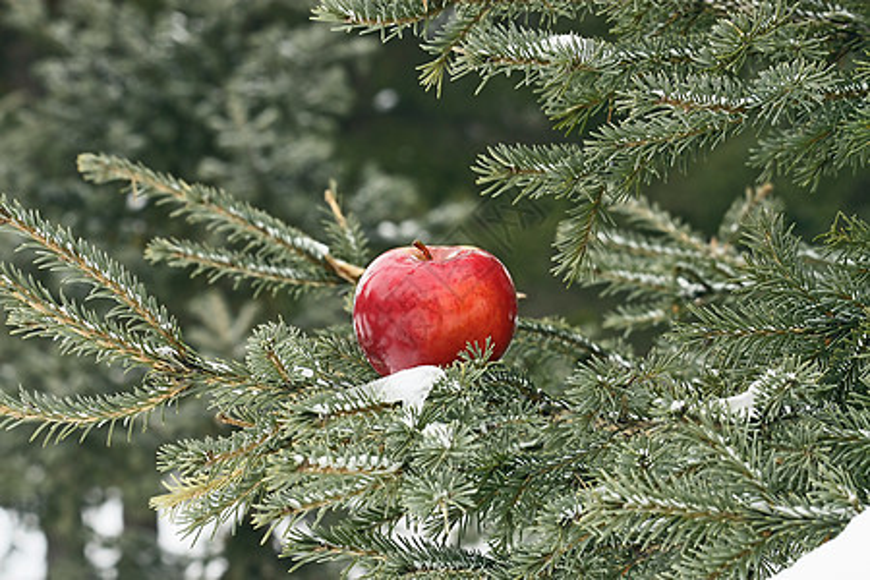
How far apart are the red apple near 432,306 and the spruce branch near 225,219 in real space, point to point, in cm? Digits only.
18.8
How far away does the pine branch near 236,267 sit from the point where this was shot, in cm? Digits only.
77.7
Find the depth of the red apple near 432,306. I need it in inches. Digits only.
25.1
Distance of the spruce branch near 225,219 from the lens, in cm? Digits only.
78.1
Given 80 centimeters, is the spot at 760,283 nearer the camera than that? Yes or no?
Yes.
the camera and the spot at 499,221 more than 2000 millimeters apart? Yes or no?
No.
